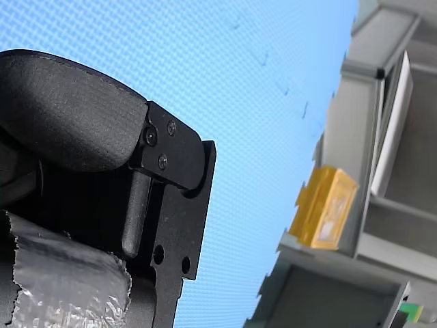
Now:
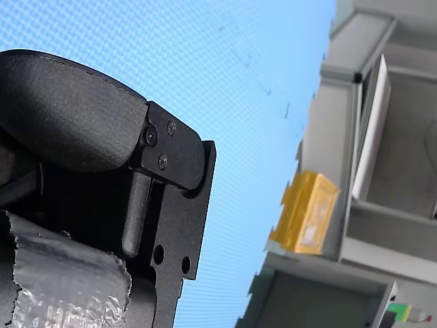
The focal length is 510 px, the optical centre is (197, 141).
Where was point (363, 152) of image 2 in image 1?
[384, 148]
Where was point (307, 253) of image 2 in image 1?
[323, 248]
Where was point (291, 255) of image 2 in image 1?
[307, 250]
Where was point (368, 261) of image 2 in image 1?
[384, 258]
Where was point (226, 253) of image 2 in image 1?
[235, 255]
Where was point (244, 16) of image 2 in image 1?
[261, 13]
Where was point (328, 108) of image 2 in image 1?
[350, 103]
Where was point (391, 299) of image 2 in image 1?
[404, 299]
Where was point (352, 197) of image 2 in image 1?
[371, 194]
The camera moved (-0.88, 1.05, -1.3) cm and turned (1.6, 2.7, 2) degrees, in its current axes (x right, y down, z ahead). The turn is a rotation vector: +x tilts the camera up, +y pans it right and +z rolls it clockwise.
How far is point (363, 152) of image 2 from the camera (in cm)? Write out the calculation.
Match in image 1: (384, 148)
Lens distortion: too large to triangulate
Depth by eye ≈ 149.8 cm
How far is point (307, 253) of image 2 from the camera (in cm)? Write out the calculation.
Match in image 1: (323, 248)
Lens distortion: too large to triangulate
Depth by eye ≈ 132.8 cm
